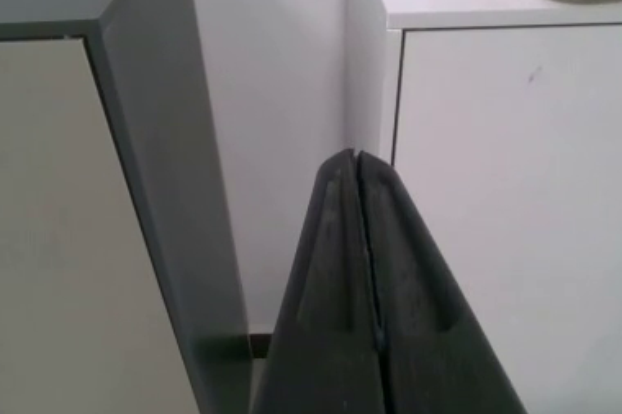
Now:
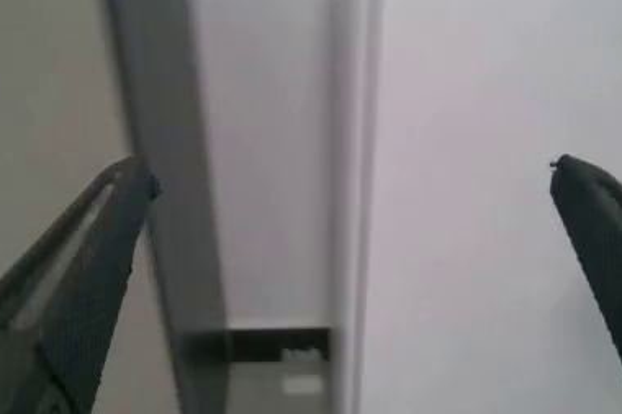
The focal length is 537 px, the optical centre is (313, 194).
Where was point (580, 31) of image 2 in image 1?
[593, 190]
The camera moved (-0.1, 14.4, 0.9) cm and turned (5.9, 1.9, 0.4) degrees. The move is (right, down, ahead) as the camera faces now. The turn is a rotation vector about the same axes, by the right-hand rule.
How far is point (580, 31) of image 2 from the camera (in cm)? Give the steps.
In image 1: (593, 190)
Lens distortion: small
Corrected for the turn = (593, 190) rotated by (-5.9, -1.9, -0.4) degrees = (572, 243)
Parallax in y = 243 - 31 = 212 px
Pixels from centre = 243 - 194 = 49 px
Depth = (focal length * move down - pixels from centre * move ahead) / parallax = (537 * 14.4 - 49 * 0.9) / 212 = (7732.8 - 44.1) / 212 = 7688.7 / 212 = 36.3 cm
